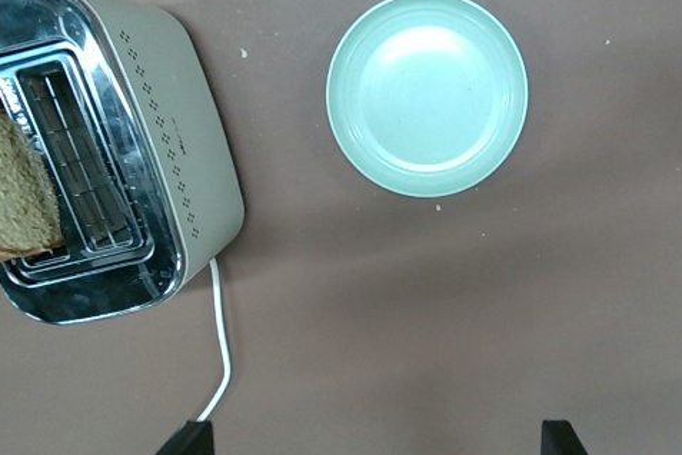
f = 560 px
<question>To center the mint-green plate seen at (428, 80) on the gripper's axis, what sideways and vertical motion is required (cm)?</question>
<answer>It's 2.2cm to the right and 16.9cm up.</answer>
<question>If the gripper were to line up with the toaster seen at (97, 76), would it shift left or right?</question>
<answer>My answer: left.</answer>
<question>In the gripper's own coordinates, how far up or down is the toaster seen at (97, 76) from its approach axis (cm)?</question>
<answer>Go 14.5cm up.</answer>
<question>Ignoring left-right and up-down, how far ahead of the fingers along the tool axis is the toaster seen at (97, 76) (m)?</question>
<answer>Roughly 0.235m ahead of the tips.</answer>
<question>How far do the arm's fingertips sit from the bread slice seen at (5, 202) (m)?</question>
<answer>0.375m in a straight line.</answer>
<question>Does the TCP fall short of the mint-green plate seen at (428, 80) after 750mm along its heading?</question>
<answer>no</answer>
